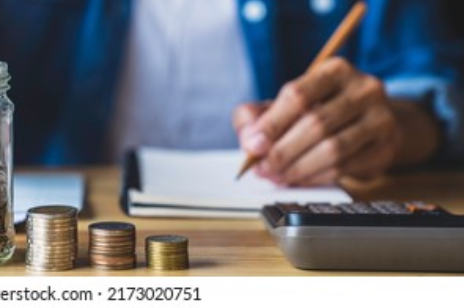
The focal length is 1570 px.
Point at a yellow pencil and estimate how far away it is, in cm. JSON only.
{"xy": [324, 55], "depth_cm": 124.4}
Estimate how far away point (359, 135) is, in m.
1.239
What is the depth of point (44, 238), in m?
0.970
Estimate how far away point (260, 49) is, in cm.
156.0
